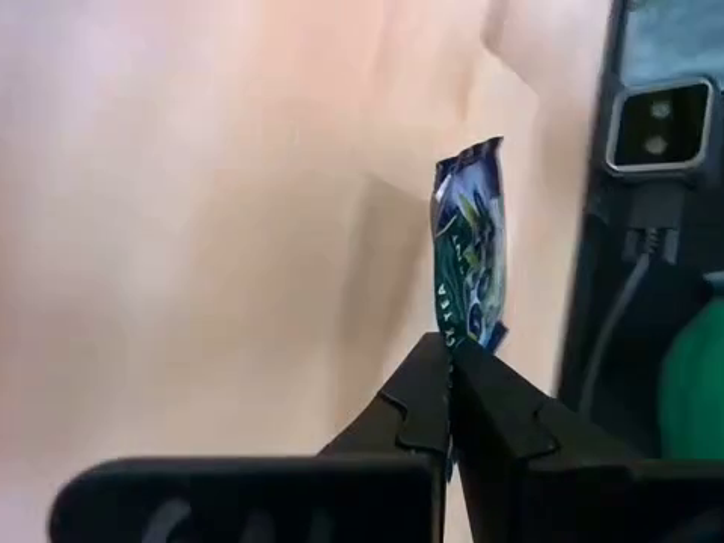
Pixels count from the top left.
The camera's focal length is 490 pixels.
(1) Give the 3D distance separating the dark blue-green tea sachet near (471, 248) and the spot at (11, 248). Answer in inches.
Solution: Approximately 3.7 in.
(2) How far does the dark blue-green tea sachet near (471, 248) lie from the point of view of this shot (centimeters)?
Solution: Looks like 11.4 cm.
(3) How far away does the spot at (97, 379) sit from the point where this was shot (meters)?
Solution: Estimated at 0.109 m.
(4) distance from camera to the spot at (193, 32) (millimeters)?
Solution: 120 mm or so.
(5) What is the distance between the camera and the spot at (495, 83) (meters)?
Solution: Close to 0.190 m.
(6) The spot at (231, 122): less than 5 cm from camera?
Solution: No.
